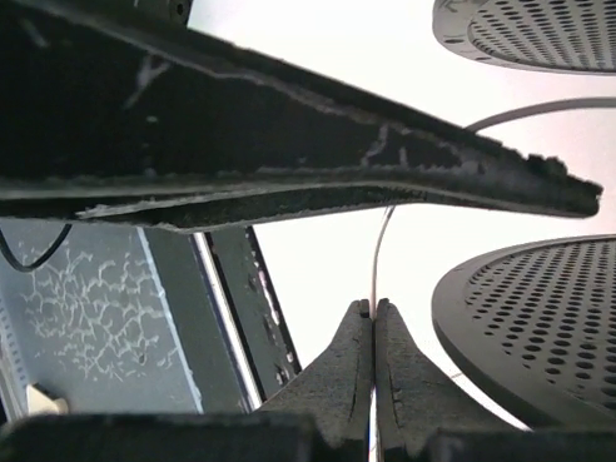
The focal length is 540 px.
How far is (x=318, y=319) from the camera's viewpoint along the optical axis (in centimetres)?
35.4

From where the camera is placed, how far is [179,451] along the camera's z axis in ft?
0.108

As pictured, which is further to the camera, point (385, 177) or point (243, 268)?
point (243, 268)

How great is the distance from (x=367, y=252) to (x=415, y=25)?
0.419 feet

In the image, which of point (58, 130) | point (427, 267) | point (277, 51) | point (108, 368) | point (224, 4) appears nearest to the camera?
point (58, 130)

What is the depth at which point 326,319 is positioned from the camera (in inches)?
13.80

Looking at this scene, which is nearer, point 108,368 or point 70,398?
point 108,368

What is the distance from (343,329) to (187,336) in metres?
0.354

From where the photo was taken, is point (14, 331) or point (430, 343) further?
point (14, 331)

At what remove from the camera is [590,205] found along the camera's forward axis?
79 mm

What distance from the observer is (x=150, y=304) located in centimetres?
48.2

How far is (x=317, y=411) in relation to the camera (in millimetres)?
76

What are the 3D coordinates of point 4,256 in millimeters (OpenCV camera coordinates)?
(-353, 30, 683)

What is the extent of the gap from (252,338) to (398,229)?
0.156 meters

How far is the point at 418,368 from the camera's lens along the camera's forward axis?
0.093m

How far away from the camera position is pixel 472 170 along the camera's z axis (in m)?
0.066

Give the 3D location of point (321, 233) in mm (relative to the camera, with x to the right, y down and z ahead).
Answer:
(9, 2, 343)

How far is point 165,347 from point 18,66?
45.5 cm

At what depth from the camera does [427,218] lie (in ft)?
0.947

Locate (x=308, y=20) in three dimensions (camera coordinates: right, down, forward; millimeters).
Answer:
(1, -125, 327)

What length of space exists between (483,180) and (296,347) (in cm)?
31.8

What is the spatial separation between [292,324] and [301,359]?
0.025 metres

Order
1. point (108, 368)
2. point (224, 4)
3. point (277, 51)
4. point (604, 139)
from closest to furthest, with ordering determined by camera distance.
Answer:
point (604, 139) < point (277, 51) < point (224, 4) < point (108, 368)
